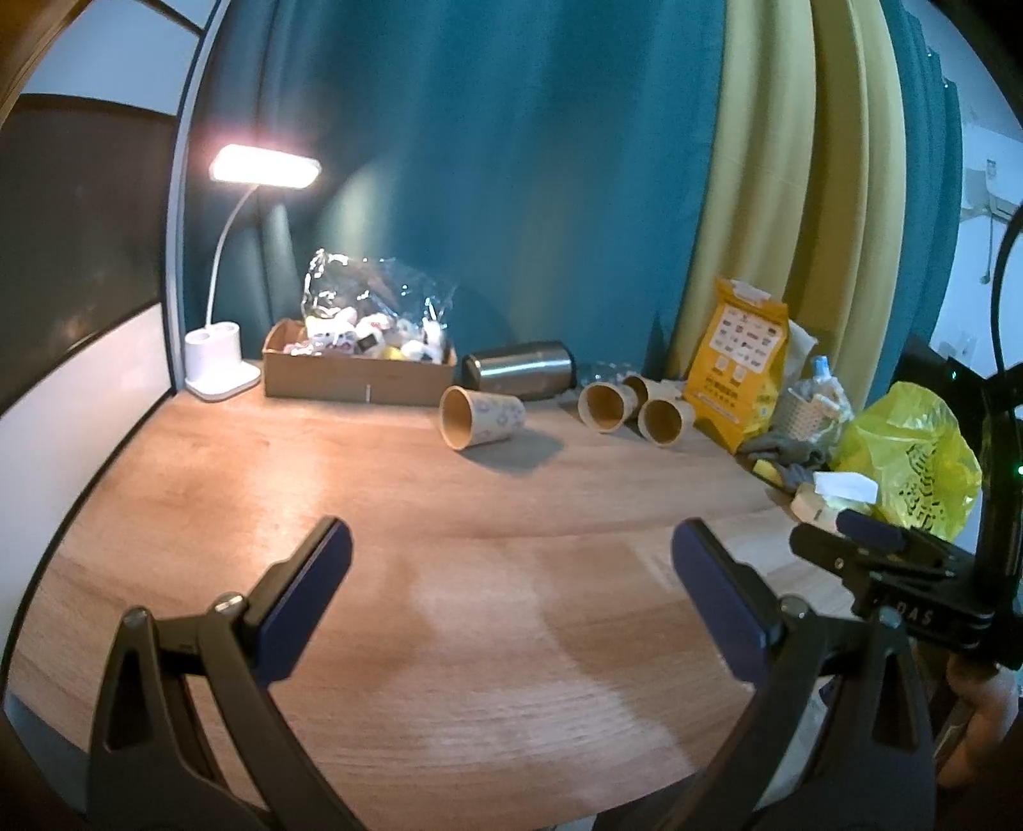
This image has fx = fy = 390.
1. What's the end-to-end length of the patterned paper cup at 481,419? No need to be exact. Say it as you would aloud.
ninety-eight millimetres
2. open gripper how much for the patterned paper cup at 481,419? No need to be exact. Say it as you would aloud.
sixty millimetres
3. Distance between the patterned paper cup at 481,419 and the wooden table at 448,576 please
No need to be exact. Say it as you would aloud.
one hundred eighty-four millimetres
4. Judging from the image, how far is the lit desk lamp at 221,346 from the orange bag at 742,365? No need to be exact. Say it as you would aloud.
seven hundred seventy-three millimetres
